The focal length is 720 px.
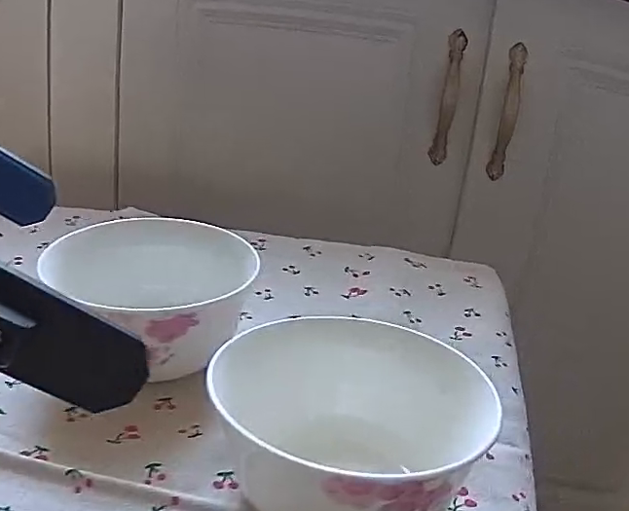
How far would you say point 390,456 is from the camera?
30.7cm

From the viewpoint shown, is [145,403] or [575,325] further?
[575,325]

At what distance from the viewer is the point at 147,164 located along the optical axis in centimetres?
79.7

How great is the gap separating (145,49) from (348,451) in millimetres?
569

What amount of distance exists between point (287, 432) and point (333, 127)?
49.1 centimetres

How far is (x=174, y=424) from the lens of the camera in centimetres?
31.7

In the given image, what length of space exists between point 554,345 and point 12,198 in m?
0.702

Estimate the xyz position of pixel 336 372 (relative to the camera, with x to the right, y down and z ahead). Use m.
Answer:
(0.010, 0.050, 0.312)

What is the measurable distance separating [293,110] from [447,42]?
173mm

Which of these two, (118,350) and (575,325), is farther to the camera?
(575,325)

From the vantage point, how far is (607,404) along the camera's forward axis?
32.02 inches

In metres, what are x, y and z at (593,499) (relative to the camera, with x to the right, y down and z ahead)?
(0.376, 0.309, 0.874)

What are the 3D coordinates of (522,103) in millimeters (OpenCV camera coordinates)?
(208, -159, 704)

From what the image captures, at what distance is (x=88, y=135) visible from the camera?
792 mm

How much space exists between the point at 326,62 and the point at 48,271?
17.86 inches

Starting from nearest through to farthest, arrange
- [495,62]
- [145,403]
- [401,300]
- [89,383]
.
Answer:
[89,383] → [145,403] → [401,300] → [495,62]

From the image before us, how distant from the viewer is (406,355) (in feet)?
1.005

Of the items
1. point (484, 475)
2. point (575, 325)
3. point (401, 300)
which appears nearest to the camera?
point (484, 475)

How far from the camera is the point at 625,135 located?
69.5cm

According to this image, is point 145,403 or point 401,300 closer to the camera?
point 145,403

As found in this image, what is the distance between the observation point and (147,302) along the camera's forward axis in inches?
15.81

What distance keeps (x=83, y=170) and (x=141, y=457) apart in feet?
1.916

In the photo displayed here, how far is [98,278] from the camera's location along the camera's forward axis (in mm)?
387
